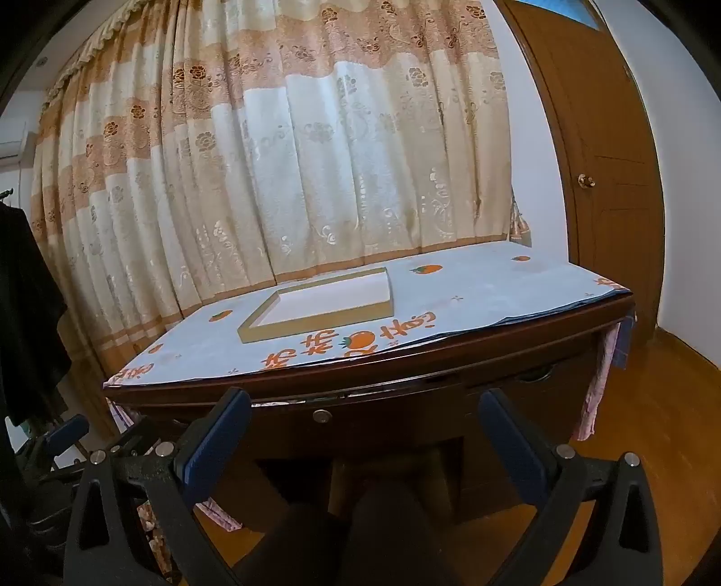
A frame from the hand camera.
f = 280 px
Distance of point [404, 414] from the lens?
A: 81 centimetres B: 40 centimetres
B: 40 centimetres
Of point [473, 318] and point [520, 272], which has the smaller depth?
A: point [473, 318] B: point [520, 272]
A: point [473, 318]
Checking: how far is point [213, 229] from my camera right now?
A: 723 centimetres B: 84 centimetres C: 173 centimetres D: 353 centimetres
B: 84 centimetres
Let me know the depth of point [466, 355].
A: 37 centimetres B: 97 centimetres C: 60 centimetres D: 157 centimetres
A: 37 centimetres
How much distance separates the camera from point [585, 245]?
A: 41 centimetres B: 88 centimetres C: 189 centimetres
B: 88 centimetres
